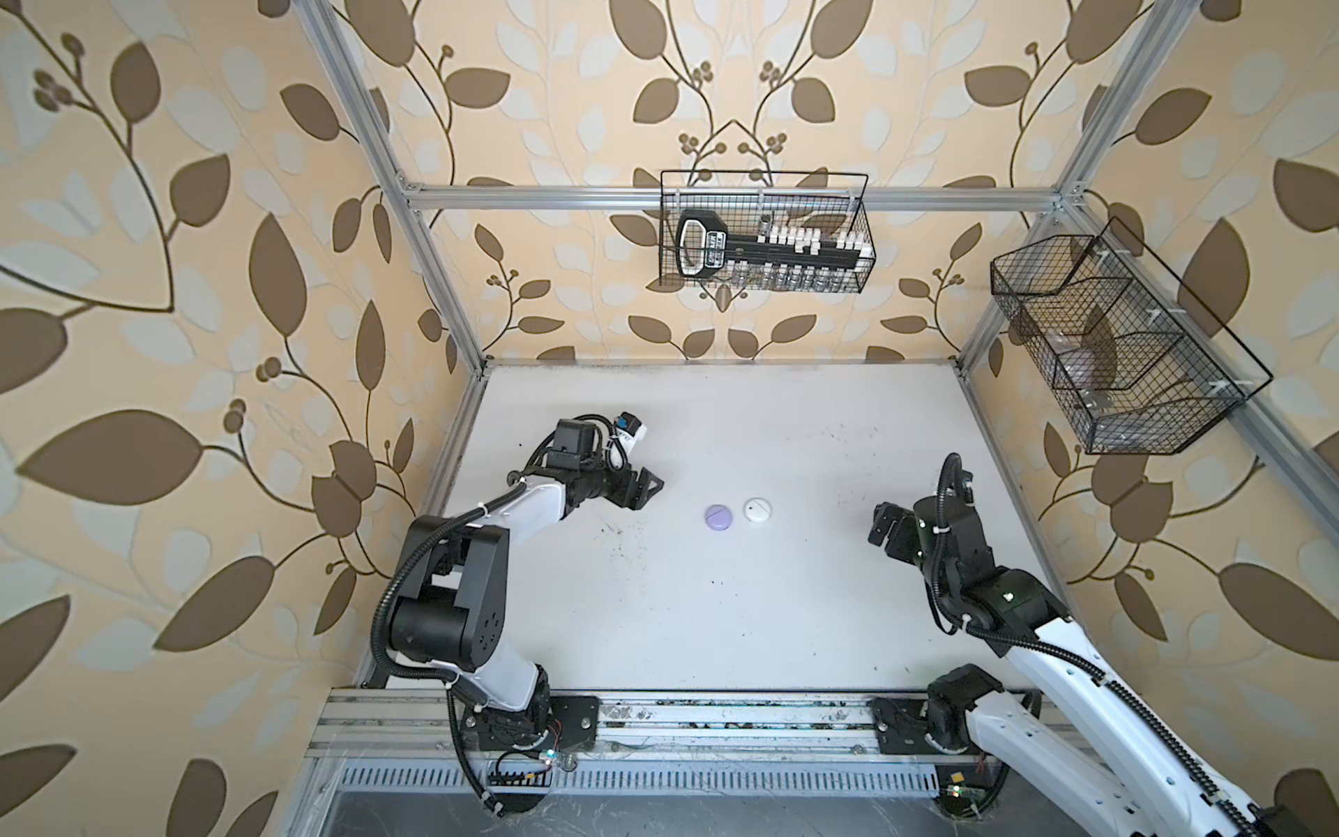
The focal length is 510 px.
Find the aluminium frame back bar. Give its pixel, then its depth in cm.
(413, 197), 93.2 cm
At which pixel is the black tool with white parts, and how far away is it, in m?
(706, 244), 0.847 m
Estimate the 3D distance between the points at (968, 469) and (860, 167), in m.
0.558
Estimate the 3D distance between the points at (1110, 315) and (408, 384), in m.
1.226
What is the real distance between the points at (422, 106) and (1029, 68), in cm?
95.9
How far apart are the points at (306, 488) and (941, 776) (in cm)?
98.4
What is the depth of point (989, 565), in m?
0.583
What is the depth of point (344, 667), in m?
0.822
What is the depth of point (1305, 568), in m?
0.579
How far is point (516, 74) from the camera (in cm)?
80.0
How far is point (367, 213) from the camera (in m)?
0.868
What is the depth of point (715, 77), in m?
0.801
